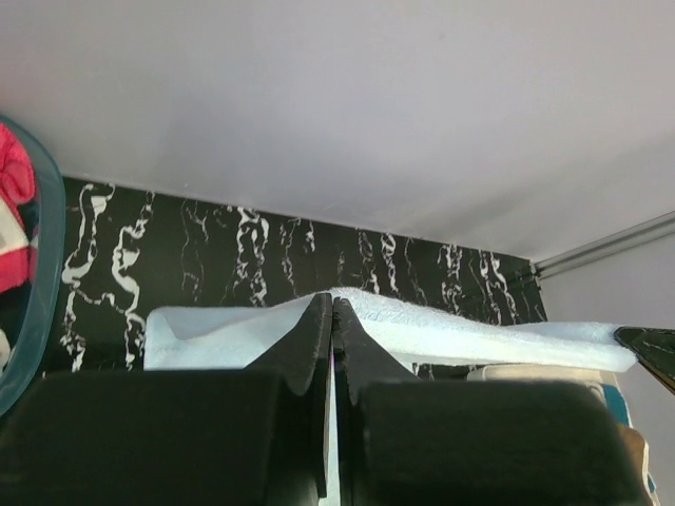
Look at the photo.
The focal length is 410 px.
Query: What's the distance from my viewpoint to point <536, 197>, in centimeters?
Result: around 56.6 cm
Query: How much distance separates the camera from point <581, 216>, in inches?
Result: around 25.5 in
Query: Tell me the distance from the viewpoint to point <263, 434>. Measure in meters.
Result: around 0.034 m
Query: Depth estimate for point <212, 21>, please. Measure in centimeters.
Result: around 26.2 cm
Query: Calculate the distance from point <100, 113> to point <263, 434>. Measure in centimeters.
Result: around 37.0 cm
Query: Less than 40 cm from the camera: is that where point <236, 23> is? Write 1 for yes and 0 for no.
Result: 1
